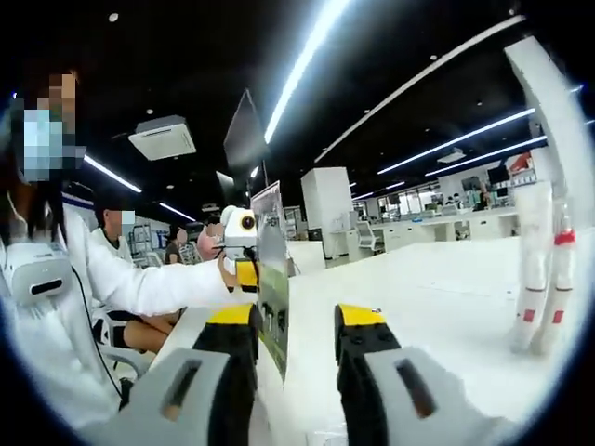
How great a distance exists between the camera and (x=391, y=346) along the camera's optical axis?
61 mm

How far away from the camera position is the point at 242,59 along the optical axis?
1501 millimetres

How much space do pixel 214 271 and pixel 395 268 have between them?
0.562 meters

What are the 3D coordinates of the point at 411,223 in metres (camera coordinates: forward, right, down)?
(2.505, 1.670, 0.027)

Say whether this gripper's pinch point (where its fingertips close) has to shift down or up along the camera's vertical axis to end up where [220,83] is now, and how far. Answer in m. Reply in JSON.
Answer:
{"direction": "up", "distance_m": 1.726}

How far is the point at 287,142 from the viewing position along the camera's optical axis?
3700 mm

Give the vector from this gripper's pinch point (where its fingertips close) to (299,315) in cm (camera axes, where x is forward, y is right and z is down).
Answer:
(25.6, -0.5, 14.5)

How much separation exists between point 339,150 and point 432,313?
4446mm

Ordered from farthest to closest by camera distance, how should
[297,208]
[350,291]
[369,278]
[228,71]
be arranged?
[297,208], [228,71], [369,278], [350,291]

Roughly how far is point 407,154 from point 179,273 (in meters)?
5.440

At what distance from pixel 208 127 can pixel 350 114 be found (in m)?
2.340

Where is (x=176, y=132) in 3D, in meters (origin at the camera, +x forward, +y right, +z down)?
(2.179, -1.706, -1.265)

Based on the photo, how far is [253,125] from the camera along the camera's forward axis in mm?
779

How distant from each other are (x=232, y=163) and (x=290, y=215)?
430.8 cm

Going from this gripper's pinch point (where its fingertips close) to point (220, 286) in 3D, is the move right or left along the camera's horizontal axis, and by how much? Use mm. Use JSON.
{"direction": "left", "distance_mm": 159}

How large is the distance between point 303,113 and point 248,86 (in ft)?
3.535

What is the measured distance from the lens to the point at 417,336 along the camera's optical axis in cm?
20.4

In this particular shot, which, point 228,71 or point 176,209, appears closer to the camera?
point 228,71

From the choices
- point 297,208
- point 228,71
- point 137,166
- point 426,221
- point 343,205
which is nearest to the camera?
point 228,71

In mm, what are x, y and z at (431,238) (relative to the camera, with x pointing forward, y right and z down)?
(2310, 1931, 240)

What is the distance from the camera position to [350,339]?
0.071 meters

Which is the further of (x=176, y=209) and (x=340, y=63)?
(x=176, y=209)

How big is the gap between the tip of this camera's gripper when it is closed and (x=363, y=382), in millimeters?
82

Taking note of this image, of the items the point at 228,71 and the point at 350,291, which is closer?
the point at 350,291

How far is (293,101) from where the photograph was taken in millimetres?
2466

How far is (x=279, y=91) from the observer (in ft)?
7.120

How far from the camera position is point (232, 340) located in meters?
0.068
